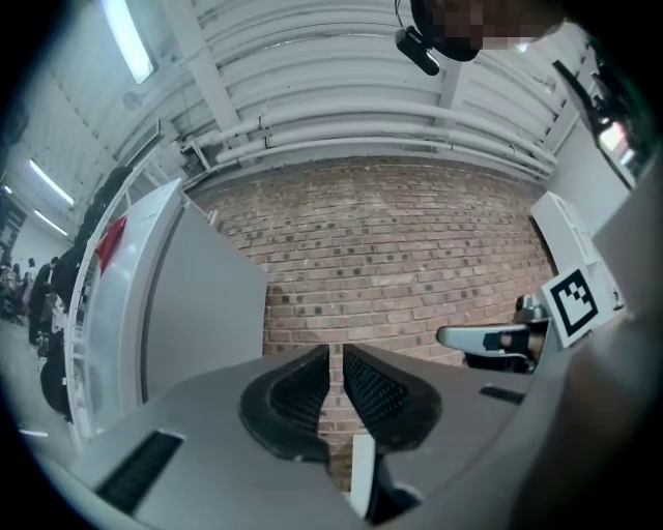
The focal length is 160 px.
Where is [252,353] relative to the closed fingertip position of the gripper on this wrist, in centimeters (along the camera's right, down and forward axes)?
(-31.8, 28.8, 40.1)

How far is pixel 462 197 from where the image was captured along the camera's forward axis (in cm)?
90.6

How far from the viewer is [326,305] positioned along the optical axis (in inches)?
27.96

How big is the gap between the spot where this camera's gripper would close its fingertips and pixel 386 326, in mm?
625

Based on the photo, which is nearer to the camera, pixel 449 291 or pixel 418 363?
pixel 418 363

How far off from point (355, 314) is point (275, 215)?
2.582ft

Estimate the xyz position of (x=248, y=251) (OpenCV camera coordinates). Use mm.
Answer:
(-518, -85, 879)

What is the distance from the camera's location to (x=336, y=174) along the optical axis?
1.084 m

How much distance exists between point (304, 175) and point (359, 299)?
3.361ft

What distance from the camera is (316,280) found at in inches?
30.14

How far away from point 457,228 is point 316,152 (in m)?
1.278

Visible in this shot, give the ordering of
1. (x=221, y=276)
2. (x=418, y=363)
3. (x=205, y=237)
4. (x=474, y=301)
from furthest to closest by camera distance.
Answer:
(x=474, y=301) > (x=221, y=276) > (x=205, y=237) > (x=418, y=363)

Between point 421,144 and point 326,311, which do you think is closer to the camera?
point 326,311

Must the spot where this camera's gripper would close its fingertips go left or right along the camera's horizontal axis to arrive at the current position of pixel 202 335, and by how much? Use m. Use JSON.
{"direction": "left", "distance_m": 0.341}

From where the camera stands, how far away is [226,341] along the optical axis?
39.1 centimetres

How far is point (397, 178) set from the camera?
101.5 centimetres

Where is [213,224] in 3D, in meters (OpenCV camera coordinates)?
(-0.840, -0.288, 0.924)

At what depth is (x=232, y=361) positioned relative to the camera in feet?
1.302

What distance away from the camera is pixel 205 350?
1.002ft

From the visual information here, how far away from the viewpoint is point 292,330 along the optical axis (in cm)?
67.7

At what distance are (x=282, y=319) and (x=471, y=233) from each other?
121.4 centimetres

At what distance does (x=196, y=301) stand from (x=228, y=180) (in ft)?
4.891

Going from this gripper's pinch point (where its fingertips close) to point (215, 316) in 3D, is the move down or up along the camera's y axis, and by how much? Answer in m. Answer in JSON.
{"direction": "down", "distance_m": 0.092}

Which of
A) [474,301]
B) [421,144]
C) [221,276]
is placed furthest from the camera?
[421,144]

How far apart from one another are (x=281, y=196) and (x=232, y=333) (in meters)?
0.951

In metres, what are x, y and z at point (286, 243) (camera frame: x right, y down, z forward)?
(-0.268, -0.122, 0.869)

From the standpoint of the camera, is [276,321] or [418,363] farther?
[276,321]
